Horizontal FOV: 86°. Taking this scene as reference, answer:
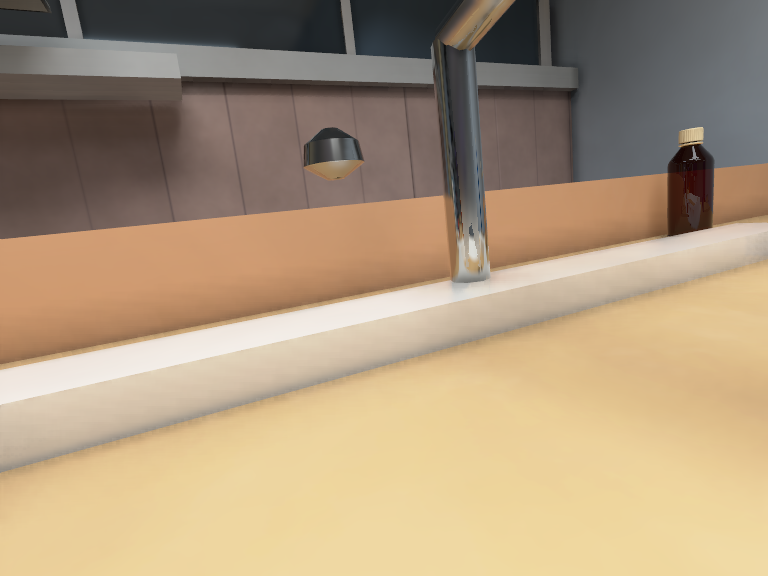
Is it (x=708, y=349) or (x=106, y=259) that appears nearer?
(x=708, y=349)

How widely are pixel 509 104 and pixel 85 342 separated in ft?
4.070

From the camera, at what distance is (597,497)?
10.4cm

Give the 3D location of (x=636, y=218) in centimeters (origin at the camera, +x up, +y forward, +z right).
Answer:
(9.9, 58.7, 36.1)

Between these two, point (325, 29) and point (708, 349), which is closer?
point (708, 349)

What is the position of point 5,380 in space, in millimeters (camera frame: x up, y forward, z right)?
(-40, 176, -162)

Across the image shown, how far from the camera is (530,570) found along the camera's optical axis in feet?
0.282

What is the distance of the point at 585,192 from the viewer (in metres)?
0.538

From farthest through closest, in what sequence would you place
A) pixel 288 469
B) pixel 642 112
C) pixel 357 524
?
pixel 642 112
pixel 288 469
pixel 357 524

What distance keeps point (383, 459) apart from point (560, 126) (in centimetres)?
143.9

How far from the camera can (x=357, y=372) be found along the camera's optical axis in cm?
20.6

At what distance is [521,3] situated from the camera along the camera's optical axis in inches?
50.04

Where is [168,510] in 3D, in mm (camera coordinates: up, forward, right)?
(-64, 118, -62)

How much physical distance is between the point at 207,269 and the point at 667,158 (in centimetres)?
122.1

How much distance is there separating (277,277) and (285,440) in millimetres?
249

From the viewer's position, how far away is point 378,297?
26.3 centimetres

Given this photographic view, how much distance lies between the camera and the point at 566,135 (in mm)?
1337

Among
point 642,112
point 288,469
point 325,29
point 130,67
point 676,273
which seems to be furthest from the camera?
point 642,112

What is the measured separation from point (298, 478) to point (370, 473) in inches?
0.88

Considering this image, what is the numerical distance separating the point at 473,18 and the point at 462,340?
0.181 m

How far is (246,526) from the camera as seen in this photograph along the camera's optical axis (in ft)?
0.355

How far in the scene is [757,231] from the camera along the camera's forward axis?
0.364 meters

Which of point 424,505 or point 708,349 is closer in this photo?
point 424,505
